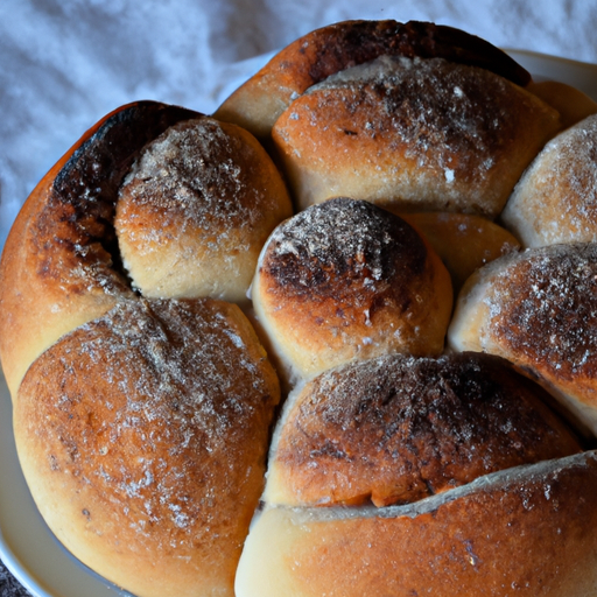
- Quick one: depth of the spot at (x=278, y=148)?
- 399 mm
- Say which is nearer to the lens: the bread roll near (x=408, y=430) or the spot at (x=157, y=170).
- The bread roll near (x=408, y=430)
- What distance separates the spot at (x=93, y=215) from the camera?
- 370 mm
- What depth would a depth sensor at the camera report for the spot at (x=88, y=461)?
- 338 mm
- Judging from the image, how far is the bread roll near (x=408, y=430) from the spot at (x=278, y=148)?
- 126 mm
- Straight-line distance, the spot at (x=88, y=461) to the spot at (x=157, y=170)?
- 97 mm
